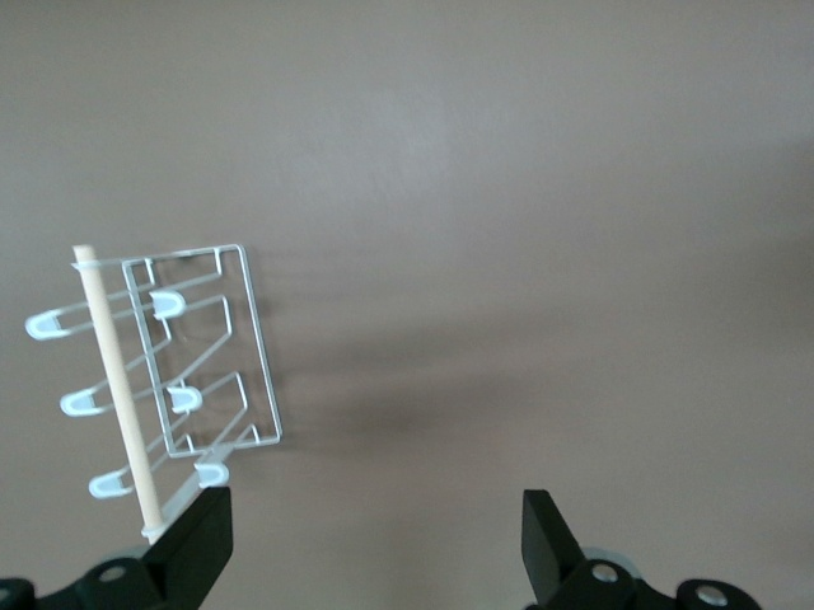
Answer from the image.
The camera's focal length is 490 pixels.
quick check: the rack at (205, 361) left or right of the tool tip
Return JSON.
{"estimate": "left"}
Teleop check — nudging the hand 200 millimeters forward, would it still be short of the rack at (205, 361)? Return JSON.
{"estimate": true}
